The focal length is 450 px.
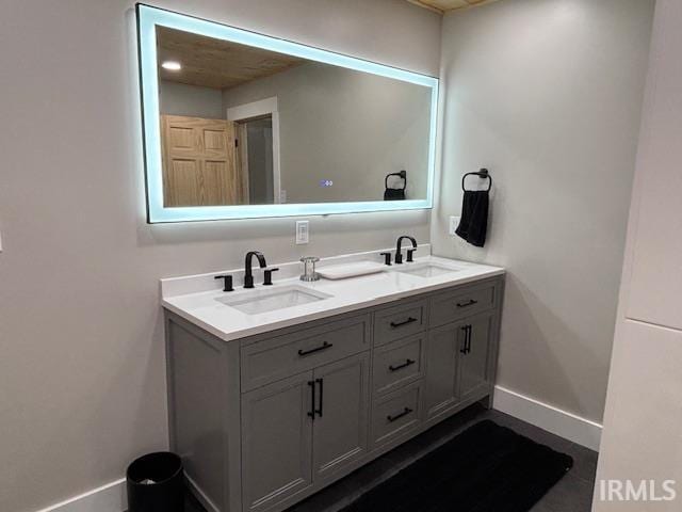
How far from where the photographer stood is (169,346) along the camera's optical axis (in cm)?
192

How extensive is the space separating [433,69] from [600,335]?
185 centimetres

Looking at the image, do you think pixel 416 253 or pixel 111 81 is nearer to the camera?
pixel 111 81

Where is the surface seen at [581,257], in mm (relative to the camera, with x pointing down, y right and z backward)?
(8, 1271, -2375)

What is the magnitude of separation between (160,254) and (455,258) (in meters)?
1.83

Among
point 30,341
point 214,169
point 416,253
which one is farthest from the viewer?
point 416,253

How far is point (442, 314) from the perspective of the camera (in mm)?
2326

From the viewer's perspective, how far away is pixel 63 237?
65.2 inches

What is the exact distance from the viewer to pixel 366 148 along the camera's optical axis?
265 centimetres

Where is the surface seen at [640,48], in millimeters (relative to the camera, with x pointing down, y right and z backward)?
(-963, 1394, -2088)

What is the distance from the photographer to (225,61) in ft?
6.46

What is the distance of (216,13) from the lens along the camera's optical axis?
1.89 metres

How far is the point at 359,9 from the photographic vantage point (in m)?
2.42

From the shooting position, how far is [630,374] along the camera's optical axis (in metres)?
1.33

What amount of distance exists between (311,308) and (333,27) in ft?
4.86

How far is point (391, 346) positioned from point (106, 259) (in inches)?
49.8

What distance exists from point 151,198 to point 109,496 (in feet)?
4.07

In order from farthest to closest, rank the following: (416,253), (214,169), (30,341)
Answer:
(416,253)
(214,169)
(30,341)

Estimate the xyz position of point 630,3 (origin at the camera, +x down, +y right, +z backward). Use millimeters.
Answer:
(-1176, 1350, -2096)

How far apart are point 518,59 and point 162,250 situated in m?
2.13

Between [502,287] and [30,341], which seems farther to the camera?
[502,287]

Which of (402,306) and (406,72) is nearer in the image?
(402,306)

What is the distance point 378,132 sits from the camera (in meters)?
2.71
